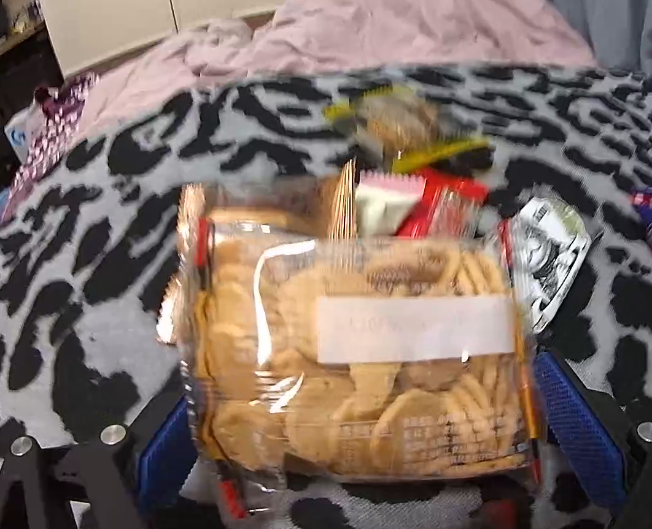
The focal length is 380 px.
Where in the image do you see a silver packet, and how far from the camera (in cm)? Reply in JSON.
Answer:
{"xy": [552, 250], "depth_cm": 12.8}

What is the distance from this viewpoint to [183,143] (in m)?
0.213

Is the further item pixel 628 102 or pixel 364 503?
pixel 628 102

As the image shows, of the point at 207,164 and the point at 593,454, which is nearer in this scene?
the point at 593,454

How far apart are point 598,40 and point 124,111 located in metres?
0.960

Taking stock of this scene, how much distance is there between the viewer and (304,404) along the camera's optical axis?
0.283 feet

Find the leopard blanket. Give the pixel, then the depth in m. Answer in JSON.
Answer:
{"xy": [77, 284], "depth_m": 0.156}

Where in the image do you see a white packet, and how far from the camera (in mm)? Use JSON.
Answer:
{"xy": [384, 204], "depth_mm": 141}

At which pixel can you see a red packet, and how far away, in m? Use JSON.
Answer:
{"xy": [445, 210], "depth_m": 0.149}

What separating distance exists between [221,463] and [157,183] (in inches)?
6.08

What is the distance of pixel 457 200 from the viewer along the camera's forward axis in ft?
0.504

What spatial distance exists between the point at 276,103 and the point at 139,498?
21.9 centimetres

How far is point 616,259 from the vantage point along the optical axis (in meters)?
0.134

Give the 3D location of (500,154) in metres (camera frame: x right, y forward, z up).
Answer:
(0.092, 0.181, 0.059)

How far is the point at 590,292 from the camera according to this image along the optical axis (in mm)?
126

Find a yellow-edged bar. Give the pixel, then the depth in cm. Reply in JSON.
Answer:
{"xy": [402, 127], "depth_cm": 16.1}

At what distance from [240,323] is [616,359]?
0.131 m

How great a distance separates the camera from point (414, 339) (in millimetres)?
88

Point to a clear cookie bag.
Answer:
(359, 345)

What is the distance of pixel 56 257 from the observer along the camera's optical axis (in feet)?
0.548

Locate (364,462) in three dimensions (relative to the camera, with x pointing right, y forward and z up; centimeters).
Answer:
(0.8, 8.2, -4.8)

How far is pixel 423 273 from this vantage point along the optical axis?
0.314ft

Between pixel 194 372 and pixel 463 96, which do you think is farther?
pixel 463 96
